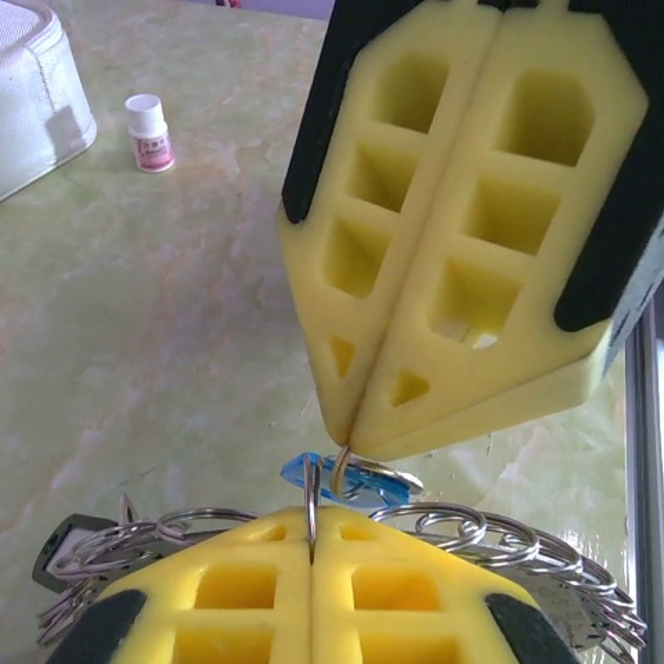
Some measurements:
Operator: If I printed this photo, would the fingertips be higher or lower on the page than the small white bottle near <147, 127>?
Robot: The fingertips are lower in the photo.
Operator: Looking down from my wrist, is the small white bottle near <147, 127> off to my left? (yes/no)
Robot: Yes.
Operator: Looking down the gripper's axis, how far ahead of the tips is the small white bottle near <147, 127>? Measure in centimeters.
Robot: 34.5 centimeters in the pointing direction.
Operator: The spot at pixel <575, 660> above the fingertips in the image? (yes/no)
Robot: No.
